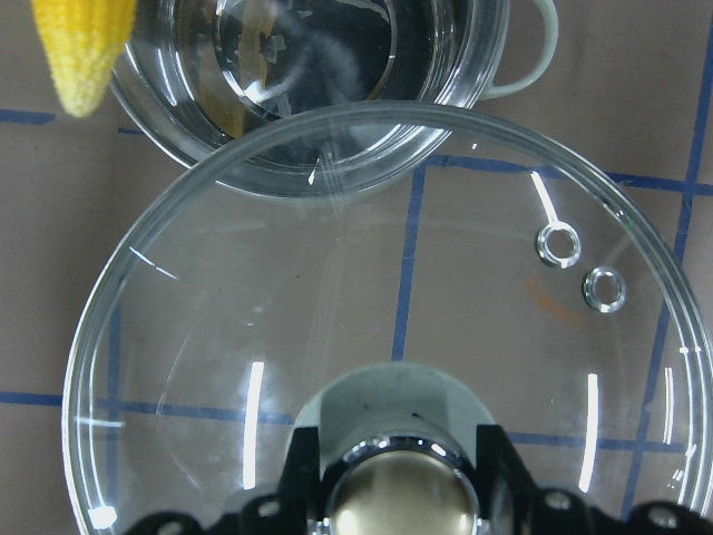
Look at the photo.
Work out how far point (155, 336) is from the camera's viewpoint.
about 39.0 cm
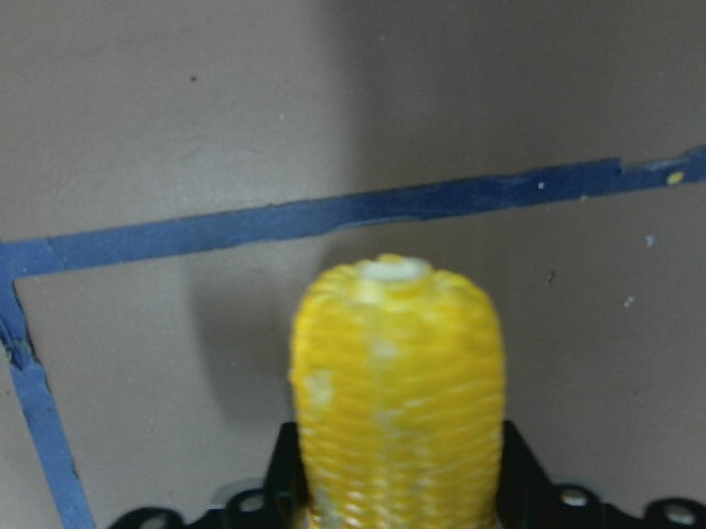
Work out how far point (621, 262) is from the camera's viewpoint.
about 14.9 cm
